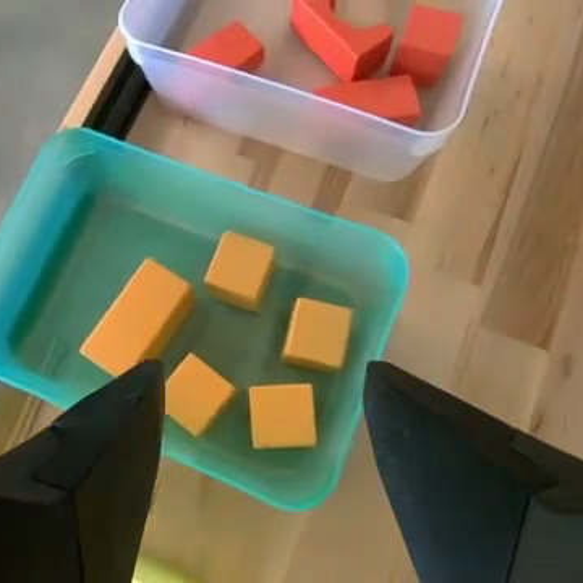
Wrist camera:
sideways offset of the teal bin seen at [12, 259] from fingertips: 11.7 cm to the left
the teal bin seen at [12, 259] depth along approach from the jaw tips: 15.4 cm
